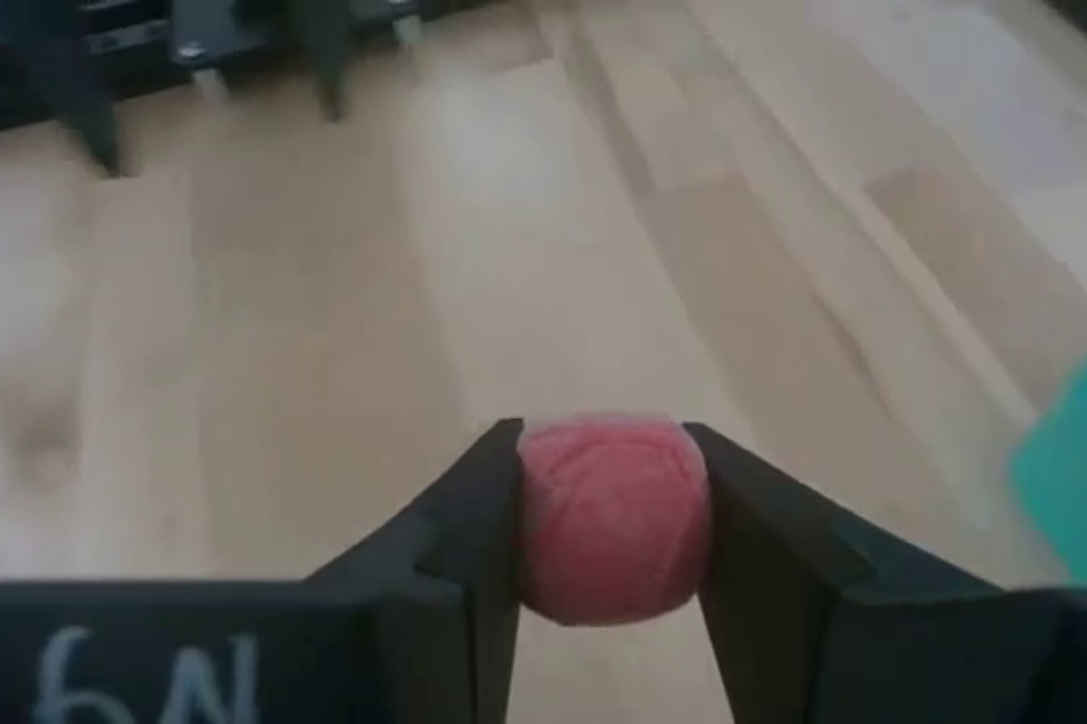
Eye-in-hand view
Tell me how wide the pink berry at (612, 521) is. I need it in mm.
About 25 mm
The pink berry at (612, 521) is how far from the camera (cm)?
About 8.2 cm
